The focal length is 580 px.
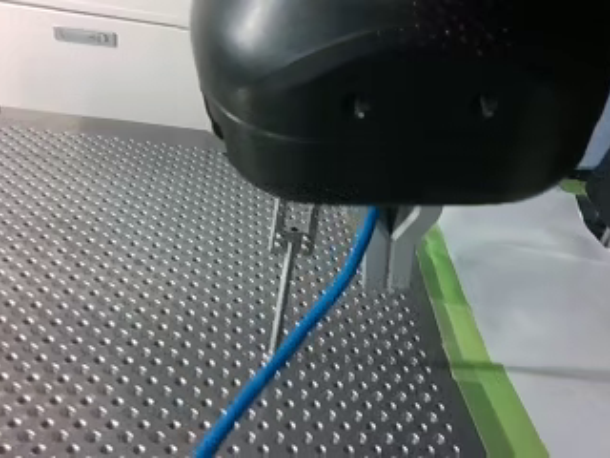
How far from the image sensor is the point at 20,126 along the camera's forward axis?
0.760 meters

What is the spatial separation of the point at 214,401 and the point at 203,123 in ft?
3.277

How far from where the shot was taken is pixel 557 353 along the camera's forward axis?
0.532m

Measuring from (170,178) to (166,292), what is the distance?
0.727 ft

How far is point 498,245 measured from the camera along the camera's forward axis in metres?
0.705

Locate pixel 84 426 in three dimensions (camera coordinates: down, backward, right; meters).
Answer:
(0.131, -0.391, -0.145)

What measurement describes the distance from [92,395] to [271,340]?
13.2 cm

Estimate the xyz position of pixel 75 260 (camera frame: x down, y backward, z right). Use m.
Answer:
(0.029, -0.542, -0.207)

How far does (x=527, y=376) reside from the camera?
493mm

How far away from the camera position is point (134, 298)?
50.7 centimetres

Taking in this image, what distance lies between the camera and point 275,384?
0.445 metres

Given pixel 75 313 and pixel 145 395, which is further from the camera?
pixel 75 313

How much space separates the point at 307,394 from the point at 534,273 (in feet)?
1.174

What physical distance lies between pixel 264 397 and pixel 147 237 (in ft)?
0.770

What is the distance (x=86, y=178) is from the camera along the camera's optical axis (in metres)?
0.674

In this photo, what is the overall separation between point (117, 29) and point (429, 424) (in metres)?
1.061

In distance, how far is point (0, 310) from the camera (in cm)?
47.4

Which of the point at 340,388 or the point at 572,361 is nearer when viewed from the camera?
the point at 340,388

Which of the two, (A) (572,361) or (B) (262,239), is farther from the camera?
(B) (262,239)

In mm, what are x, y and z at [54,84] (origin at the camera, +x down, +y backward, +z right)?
(-297, -1253, -517)

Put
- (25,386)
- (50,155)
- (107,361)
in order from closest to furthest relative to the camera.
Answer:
(25,386), (107,361), (50,155)

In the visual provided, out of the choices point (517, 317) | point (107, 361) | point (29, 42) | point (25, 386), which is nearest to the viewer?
point (25, 386)

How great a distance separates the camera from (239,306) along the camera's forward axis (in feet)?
1.702
